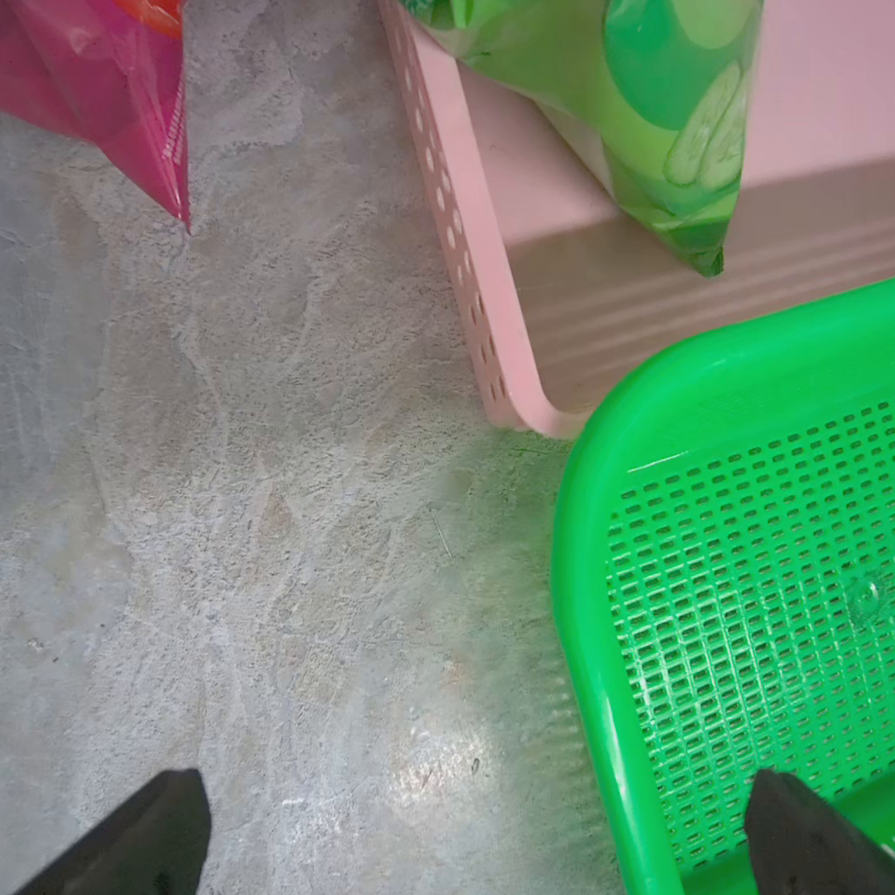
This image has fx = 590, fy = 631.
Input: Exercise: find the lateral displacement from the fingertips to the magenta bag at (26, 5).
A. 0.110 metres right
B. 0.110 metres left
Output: B
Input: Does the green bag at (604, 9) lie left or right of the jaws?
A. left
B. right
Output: B
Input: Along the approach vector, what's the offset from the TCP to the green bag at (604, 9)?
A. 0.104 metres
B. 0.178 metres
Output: A
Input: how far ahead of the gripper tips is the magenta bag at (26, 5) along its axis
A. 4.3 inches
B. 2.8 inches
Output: A
